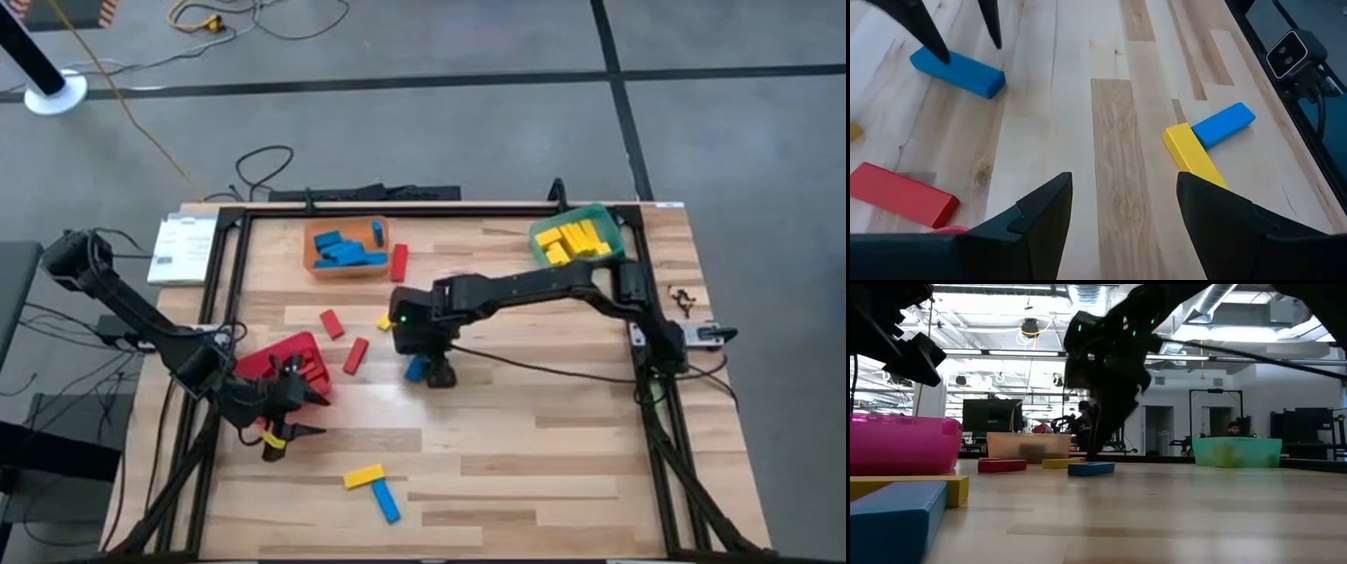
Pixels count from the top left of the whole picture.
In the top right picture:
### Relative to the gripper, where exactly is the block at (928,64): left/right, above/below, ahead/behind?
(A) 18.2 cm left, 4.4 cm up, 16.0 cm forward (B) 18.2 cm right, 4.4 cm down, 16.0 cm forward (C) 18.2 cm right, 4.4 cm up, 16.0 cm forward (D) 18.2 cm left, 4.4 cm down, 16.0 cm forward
A

